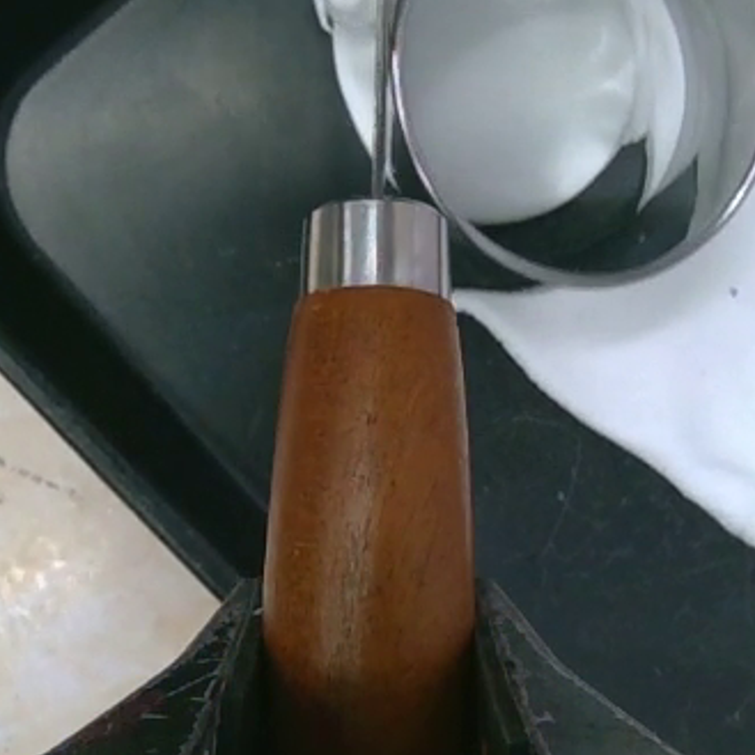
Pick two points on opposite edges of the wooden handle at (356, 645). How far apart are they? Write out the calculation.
Actual span ≈ 2.3 cm
Edges: (267, 645), (469, 645)
Span in the image = 469 - 267 = 202 px
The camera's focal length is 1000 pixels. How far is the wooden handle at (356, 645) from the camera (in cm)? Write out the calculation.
Depth = focal length · actual span / span in the image = 1000 · 2.3 / 202 = 11.4 cm
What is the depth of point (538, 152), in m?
0.202
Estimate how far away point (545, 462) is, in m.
0.224
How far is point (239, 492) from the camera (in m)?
0.212
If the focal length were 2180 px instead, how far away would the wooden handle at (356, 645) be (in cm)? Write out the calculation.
Depth = focal length · actual span / span in the image = 2180 · 2.3 / 202 = 24.8 cm
